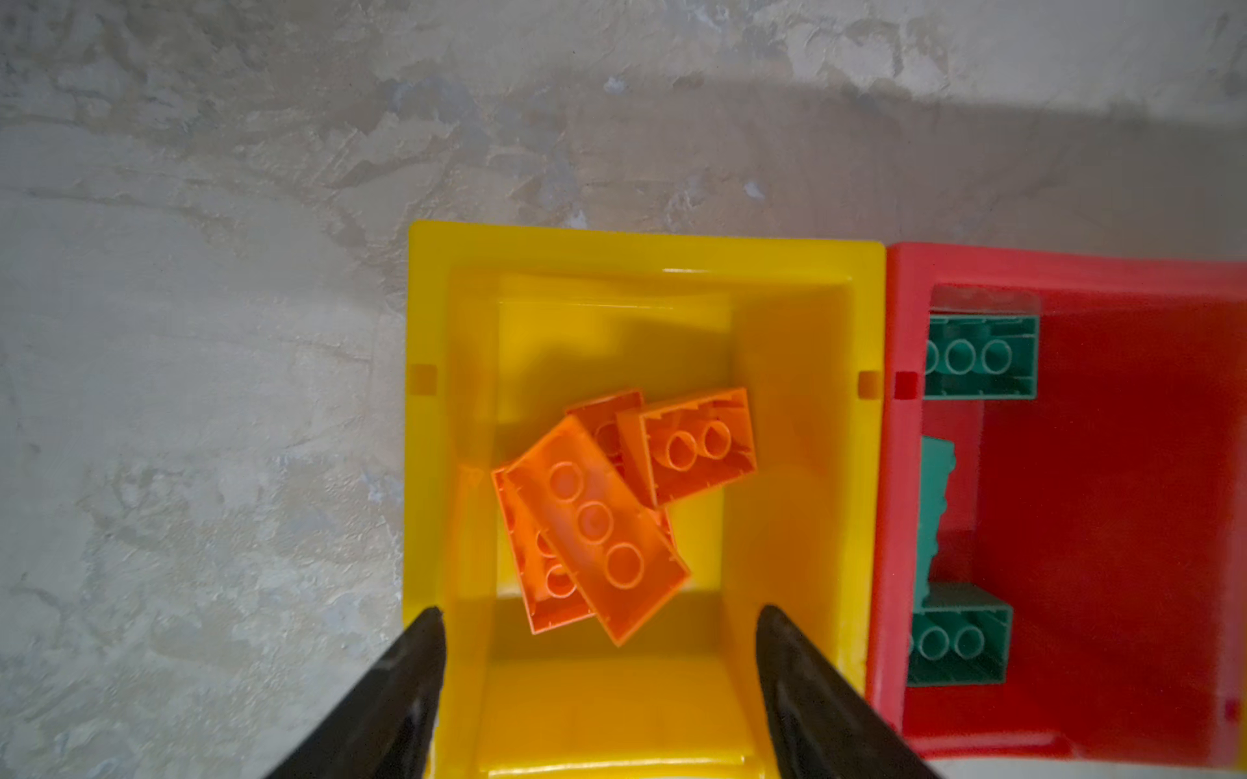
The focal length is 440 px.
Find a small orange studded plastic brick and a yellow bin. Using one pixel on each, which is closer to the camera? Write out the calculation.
Small orange studded plastic brick: pixel (625, 566), depth ≈ 14.5 cm
Yellow bin: pixel (547, 317), depth ≈ 17.9 cm
Depths: 14.5 < 17.9
Closer: small orange studded plastic brick
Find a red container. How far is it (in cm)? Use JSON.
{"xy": [1093, 523], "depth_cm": 15.6}
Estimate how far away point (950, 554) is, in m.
0.20
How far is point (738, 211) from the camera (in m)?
0.18
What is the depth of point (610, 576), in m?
0.14
